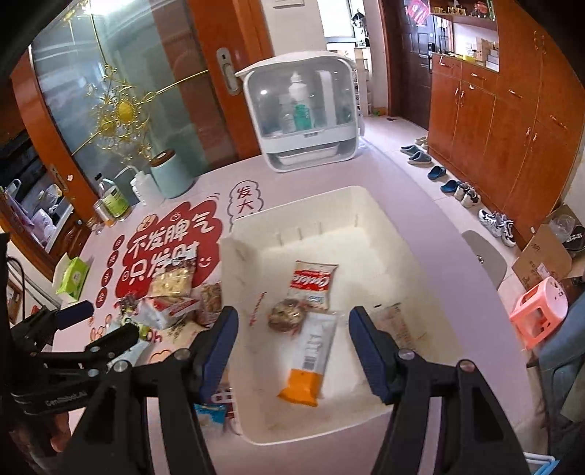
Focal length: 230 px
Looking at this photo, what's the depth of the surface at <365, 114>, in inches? 100.9 inches
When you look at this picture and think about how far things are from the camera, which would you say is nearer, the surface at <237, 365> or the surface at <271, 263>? the surface at <237, 365>
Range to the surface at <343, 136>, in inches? 18.7 inches
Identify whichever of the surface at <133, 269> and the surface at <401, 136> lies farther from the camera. the surface at <401, 136>
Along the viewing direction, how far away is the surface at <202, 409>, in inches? 9.1 inches
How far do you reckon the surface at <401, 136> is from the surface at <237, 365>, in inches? 103.5 inches
